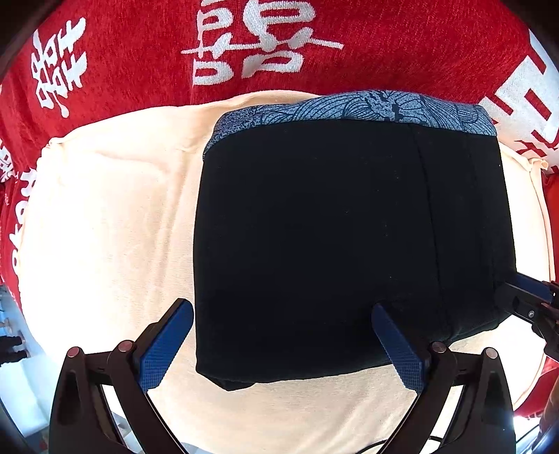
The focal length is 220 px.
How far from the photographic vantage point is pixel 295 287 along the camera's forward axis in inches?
4.41

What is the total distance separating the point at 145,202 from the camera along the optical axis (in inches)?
8.84

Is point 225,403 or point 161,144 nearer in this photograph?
point 225,403

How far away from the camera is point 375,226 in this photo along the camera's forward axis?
0.116 meters

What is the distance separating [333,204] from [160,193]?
20.6 centimetres

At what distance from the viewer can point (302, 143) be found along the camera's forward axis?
131 mm

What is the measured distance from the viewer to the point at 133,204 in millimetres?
224

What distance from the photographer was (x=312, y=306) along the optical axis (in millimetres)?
108

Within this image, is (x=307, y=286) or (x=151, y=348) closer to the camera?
(x=151, y=348)

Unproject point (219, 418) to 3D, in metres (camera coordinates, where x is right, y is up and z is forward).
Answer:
(-0.069, -0.201, 0.170)

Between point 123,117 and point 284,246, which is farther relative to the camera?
point 123,117

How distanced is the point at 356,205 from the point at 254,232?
0.198ft

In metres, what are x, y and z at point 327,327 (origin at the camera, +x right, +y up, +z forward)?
(0.024, -0.047, 0.104)

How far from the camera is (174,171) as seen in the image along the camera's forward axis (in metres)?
0.231

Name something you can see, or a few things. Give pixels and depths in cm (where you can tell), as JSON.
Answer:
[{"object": "black pants", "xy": [332, 244], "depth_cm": 11.6}, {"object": "red knitted blanket", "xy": [139, 52]}, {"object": "cream towel", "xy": [104, 227], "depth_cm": 21.7}, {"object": "blue leaf-patterned waistband", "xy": [349, 108]}]

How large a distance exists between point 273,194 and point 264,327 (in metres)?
0.075

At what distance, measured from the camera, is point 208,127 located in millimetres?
222

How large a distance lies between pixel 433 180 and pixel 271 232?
0.381 ft
